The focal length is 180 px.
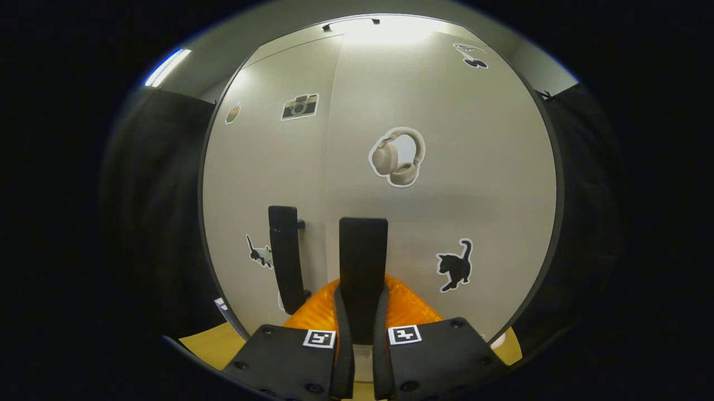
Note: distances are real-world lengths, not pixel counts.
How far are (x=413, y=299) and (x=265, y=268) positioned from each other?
19.2cm

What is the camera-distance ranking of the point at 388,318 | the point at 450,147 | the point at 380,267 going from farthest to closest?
the point at 450,147, the point at 380,267, the point at 388,318

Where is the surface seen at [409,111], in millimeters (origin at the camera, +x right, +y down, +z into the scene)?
(49, -102, 144)

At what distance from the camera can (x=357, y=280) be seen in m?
0.117

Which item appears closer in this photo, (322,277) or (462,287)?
(462,287)

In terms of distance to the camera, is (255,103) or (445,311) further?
(255,103)

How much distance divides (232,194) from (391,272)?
0.227 metres

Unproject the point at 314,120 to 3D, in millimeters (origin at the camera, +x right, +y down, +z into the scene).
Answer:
(-48, -105, 172)

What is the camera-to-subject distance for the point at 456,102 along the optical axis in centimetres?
13.4

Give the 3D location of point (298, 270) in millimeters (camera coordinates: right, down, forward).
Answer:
(-58, 72, 154)

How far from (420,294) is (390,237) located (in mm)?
77

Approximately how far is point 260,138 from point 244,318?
1.268 ft

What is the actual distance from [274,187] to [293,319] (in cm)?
15.7

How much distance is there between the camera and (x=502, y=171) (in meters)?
0.129

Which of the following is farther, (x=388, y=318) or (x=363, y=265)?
(x=363, y=265)

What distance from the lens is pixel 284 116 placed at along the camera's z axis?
0.178 metres

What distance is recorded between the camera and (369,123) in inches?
6.00

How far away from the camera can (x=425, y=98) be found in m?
0.141

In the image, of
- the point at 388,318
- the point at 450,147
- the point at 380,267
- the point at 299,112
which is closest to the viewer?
the point at 388,318

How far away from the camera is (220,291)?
242 millimetres

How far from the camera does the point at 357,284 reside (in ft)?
0.380

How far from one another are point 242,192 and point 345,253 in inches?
6.71

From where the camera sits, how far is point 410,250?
15.0 cm
